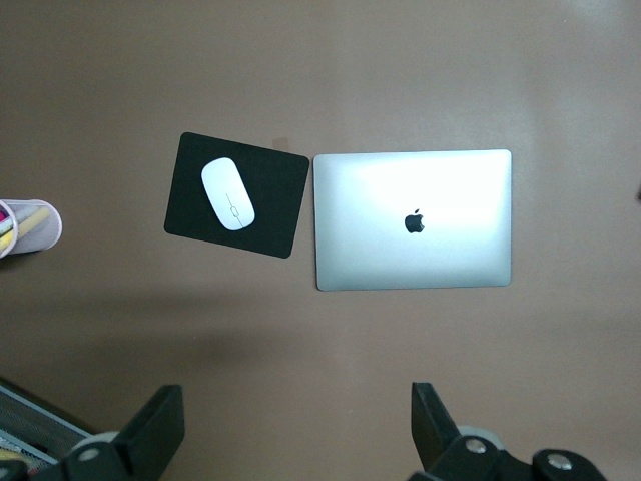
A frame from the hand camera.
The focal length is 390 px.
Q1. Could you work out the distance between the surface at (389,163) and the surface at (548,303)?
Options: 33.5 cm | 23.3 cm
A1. 33.5 cm

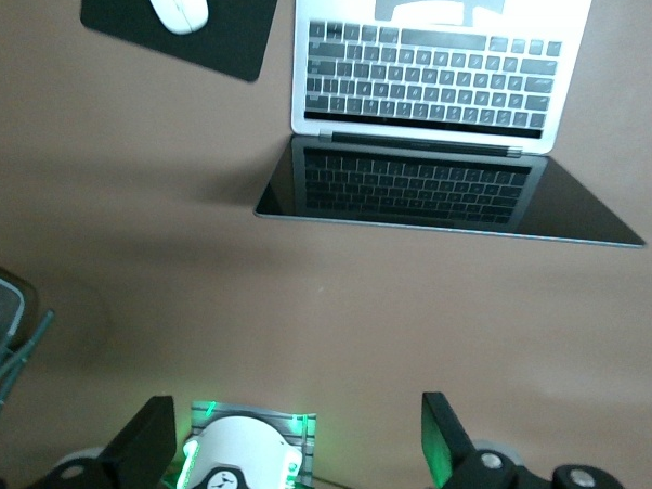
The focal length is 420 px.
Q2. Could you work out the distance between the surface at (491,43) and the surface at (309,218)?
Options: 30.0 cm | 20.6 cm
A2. 30.0 cm

